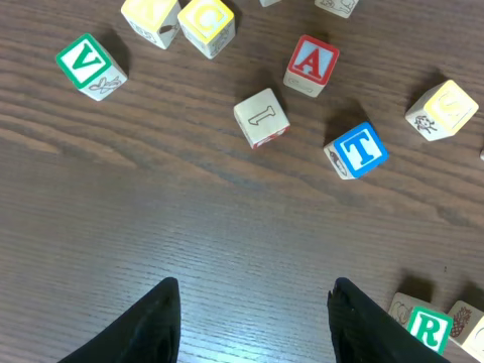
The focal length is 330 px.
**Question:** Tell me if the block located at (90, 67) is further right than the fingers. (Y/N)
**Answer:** N

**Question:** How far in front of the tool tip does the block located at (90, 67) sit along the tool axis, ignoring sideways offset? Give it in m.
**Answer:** About 0.17 m

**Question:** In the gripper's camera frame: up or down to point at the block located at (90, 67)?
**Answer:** Up

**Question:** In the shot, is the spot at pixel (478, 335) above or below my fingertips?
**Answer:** Below

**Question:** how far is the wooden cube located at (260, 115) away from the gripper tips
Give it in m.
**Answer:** About 0.15 m

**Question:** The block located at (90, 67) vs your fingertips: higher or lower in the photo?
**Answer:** Higher

